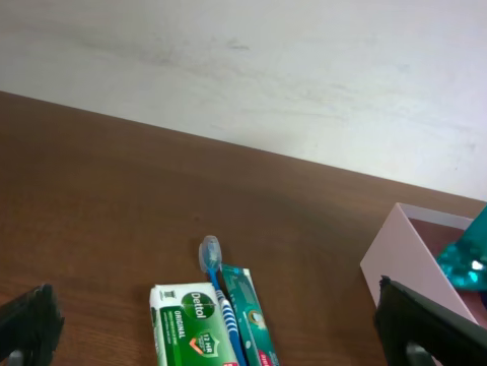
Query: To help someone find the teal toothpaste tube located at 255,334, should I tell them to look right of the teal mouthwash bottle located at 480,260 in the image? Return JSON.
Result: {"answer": "no"}
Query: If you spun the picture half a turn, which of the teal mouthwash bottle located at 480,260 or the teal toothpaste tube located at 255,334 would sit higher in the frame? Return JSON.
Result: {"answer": "the teal toothpaste tube"}
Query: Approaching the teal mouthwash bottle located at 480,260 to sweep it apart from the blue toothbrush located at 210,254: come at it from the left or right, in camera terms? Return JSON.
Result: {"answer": "left"}
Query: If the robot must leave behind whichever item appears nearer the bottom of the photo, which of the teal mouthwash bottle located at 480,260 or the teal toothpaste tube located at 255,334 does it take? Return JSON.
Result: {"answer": "the teal mouthwash bottle"}
